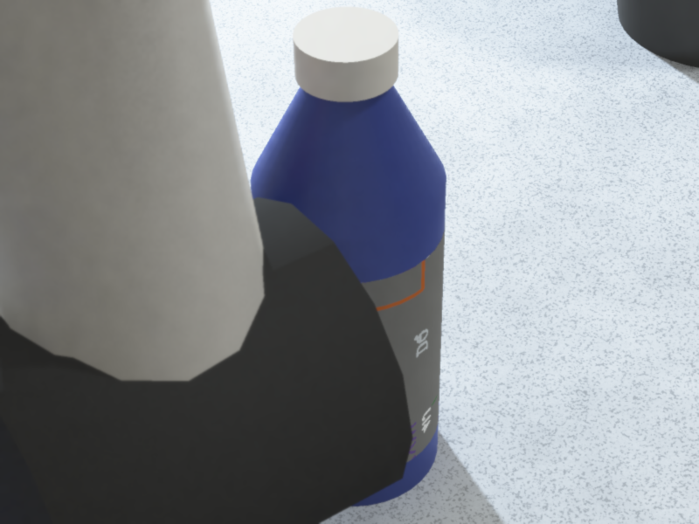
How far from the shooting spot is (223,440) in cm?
26.1

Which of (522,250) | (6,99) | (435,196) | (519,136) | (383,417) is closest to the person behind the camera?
(6,99)

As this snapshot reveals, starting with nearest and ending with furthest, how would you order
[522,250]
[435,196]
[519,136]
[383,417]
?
1. [383,417]
2. [435,196]
3. [522,250]
4. [519,136]

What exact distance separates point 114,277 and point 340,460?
0.057 m

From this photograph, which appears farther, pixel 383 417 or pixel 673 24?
pixel 673 24

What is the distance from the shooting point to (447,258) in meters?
0.610

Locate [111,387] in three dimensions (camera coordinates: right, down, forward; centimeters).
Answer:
(-4.0, 2.1, 25.6)

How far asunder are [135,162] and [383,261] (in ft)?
0.678

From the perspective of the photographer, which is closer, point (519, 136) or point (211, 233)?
point (211, 233)

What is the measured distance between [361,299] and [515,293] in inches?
12.72

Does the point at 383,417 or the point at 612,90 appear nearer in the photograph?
the point at 383,417

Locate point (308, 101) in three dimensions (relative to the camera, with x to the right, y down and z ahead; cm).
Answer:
(-1.2, -4.6, 43.2)

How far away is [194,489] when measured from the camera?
0.259 m

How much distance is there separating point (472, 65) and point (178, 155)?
19.16 inches

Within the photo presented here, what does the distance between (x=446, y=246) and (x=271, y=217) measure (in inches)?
13.13

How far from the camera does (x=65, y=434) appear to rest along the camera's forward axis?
0.822 ft

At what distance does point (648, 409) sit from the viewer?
1.782 feet

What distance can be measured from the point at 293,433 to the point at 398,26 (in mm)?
504

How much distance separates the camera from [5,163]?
0.242 meters

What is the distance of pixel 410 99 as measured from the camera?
0.698m

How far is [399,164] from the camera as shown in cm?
43.6

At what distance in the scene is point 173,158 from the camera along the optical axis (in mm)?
246

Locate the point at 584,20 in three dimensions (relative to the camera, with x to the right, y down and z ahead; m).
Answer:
(0.117, -0.120, 0.750)
